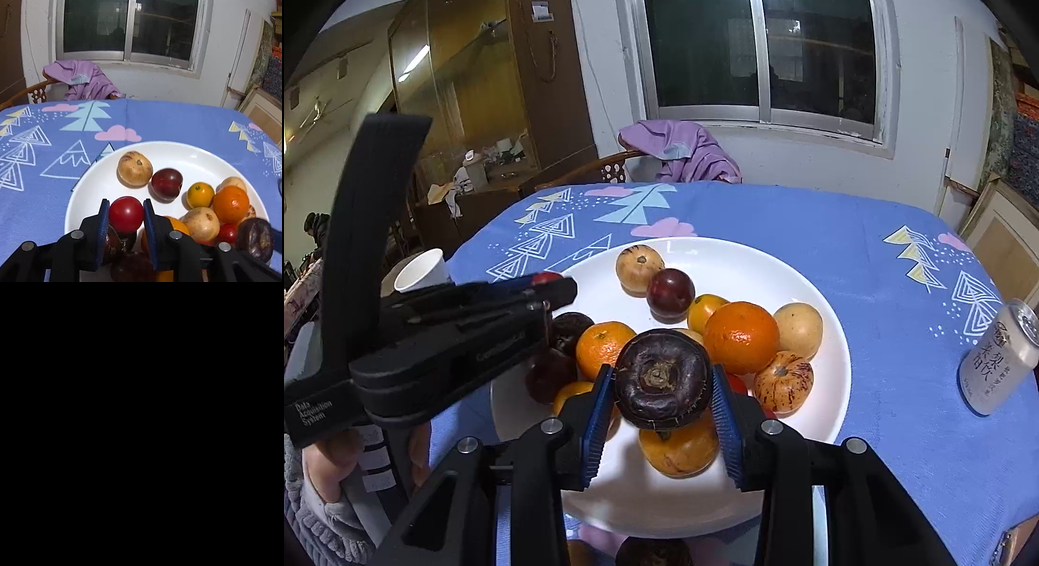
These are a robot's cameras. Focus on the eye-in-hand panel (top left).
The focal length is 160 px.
Prompt: Estimate the dark red plum at pixel 166,184's real width, not how big it looks in the image.
Response: 0.038 m.

Prompt: between the white plate at pixel 181,154 and the red tomato at pixel 126,214 which is further from camera
Response: The white plate.

Prompt: Range to the dark red plum at pixel 166,184?
Response: 0.185 m.

